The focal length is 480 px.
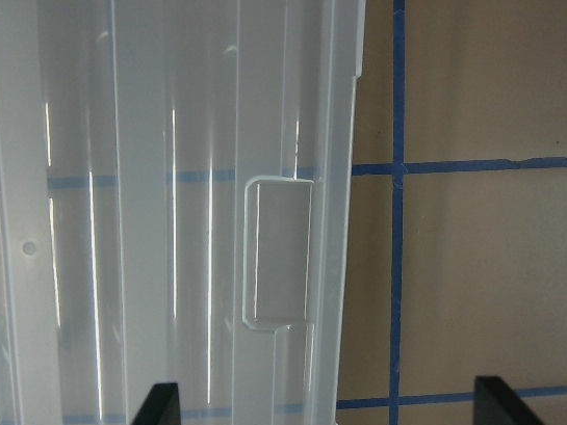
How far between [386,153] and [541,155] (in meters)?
0.147

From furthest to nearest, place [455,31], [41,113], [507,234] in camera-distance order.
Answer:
[507,234], [455,31], [41,113]

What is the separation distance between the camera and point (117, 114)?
0.394 m

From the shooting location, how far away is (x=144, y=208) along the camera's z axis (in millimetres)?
411

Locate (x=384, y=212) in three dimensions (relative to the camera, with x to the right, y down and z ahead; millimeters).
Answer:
(95, 0, 454)

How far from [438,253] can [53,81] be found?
0.369 m

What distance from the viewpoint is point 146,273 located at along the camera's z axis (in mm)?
421

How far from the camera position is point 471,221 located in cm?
45.9

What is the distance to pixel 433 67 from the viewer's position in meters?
0.430

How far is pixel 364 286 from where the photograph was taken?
468mm

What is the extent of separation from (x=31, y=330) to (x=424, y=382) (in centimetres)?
37.3

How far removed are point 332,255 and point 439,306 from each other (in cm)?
26.1

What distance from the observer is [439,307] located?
0.475m

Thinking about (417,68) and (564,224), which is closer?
(417,68)

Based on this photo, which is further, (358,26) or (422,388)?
(422,388)

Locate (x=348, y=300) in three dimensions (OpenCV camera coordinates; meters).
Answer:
(0.063, 0.086, 0.470)

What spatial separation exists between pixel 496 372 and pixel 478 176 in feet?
0.675

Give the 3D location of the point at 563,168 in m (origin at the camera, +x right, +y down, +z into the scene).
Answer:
(0.264, -0.041, 0.453)

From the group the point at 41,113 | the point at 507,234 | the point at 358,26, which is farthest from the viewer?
the point at 507,234

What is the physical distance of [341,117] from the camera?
0.254 meters

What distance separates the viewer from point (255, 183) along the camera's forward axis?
0.398 metres

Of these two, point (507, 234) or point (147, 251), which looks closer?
point (147, 251)

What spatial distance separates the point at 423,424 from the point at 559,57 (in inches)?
14.99
